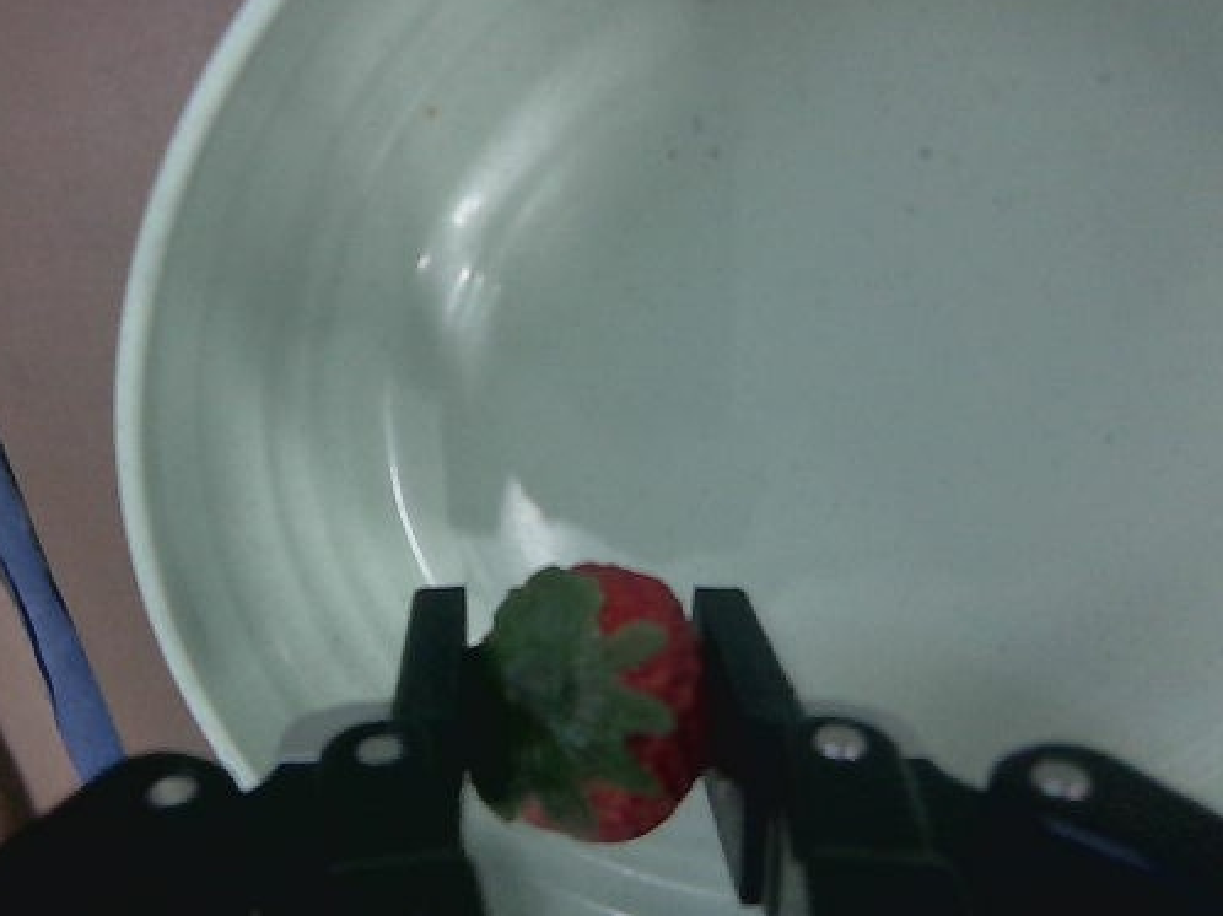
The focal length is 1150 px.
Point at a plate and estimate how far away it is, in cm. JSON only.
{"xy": [696, 190], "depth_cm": 14.4}
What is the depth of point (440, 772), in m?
0.111
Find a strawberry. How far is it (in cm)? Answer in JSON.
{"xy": [588, 710], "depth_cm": 12.8}
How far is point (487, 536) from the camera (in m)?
0.165
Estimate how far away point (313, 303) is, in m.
0.145
